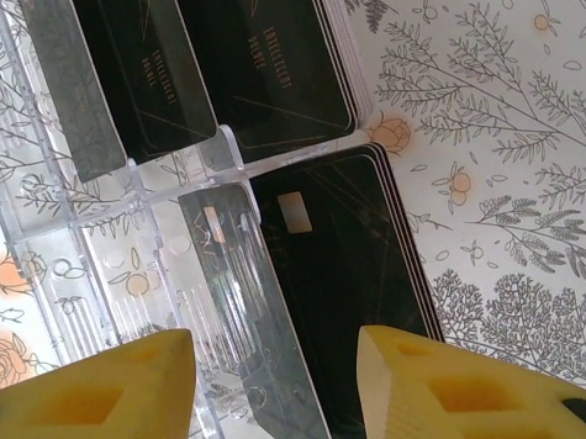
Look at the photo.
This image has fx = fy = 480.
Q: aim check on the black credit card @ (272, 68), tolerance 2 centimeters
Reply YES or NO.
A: NO
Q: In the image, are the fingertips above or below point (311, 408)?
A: above
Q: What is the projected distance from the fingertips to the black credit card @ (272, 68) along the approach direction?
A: 4.5 centimeters
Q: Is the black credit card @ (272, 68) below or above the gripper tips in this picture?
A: above
